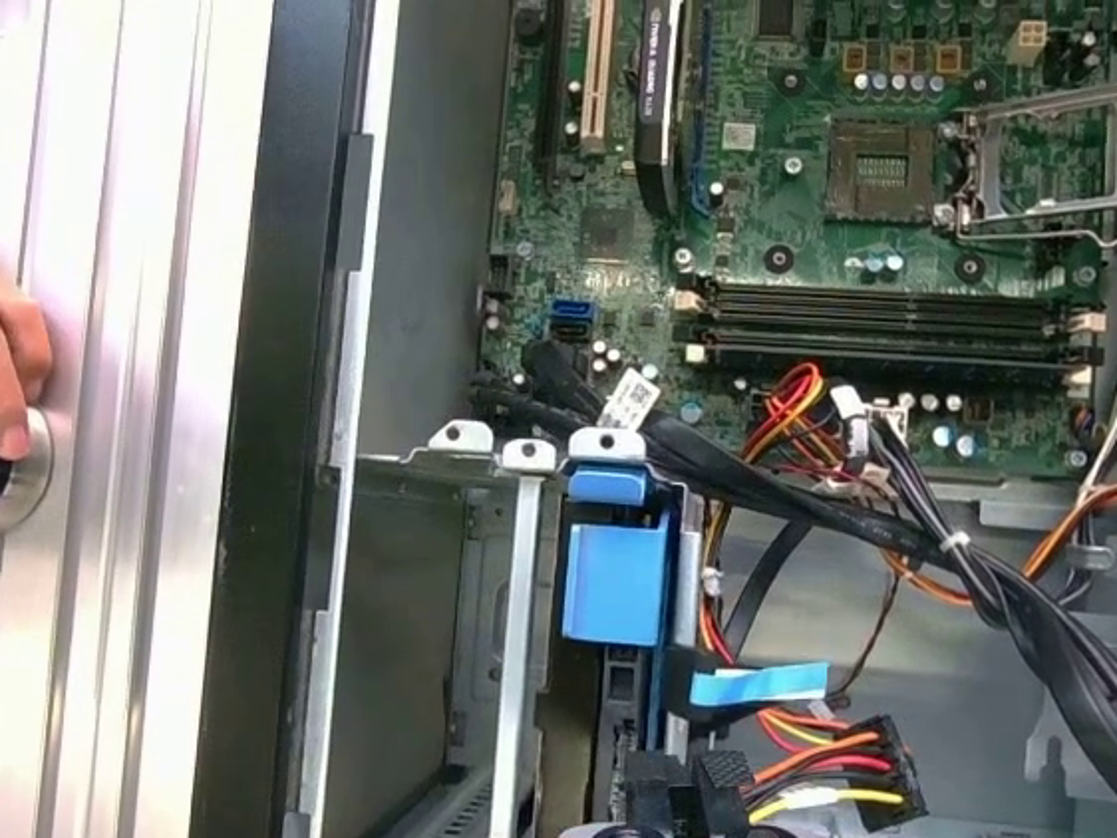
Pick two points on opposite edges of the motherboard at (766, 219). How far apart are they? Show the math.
Physical size: about 24.5 cm
Opposite edges: (495, 199), (1105, 244)
Size in the image = sqrt((1105 - 495)^2 + (244 - 199)^2) = 612 px
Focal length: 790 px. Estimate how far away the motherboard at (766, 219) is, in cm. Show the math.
Distance = focal length * physical size / size in the image = 790 * 24.5 / 612 = 31.6 cm
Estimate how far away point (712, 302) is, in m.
0.309
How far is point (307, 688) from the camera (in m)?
0.173
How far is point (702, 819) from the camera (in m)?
0.129
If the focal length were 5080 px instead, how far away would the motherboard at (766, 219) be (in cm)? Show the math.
Distance = focal length * physical size / size in the image = 5080 * 24.5 / 612 = 203.4 cm
